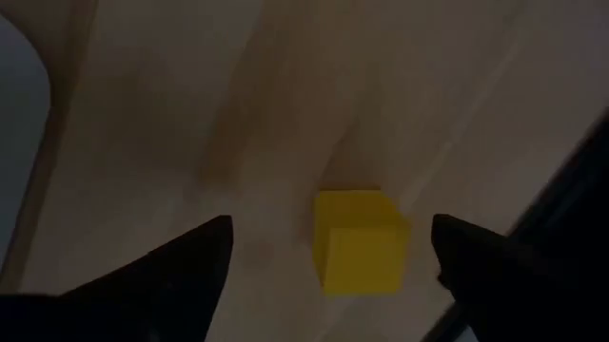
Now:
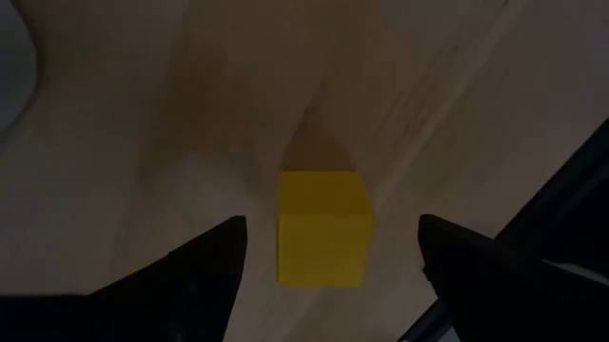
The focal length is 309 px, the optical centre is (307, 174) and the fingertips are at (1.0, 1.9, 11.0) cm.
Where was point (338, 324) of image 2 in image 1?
[364, 332]
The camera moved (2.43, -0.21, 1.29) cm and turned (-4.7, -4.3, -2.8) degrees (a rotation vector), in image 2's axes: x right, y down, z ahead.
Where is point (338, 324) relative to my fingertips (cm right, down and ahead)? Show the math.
Match in image 1: (364, 332)
Lens distortion: small
With the camera's turn undone = (364, 332) rotated by (4.7, 4.3, 2.8) degrees = (379, 306)
Disparity in x = 379 - 338 = 41 px
Pixels from centre = 379 - 307 = 72 px
Depth = (focal length · move right - pixels from centre · move ahead) / disparity = (309 · 2.43 - 72 · 1.29) / 41 = (750.87 - 92.88) / 41 = 657.99 / 41 = 16.0 cm
Right of the camera = (x - centre x) · depth / focal length = (338 - 307) · 16.0 / 309 = 1.6 cm
Down from the camera = (y - centre y) · depth / focal length = (324 - 174) · 16.0 / 309 = 7.8 cm
From the fingertips = (right, down, depth) - fingertips = (1.6, 7.8, 16.0) - (1.0, 1.9, 11.0) = (0.6, 5.9, 5.0) cm
Would the fingertips close on that exact spot? no
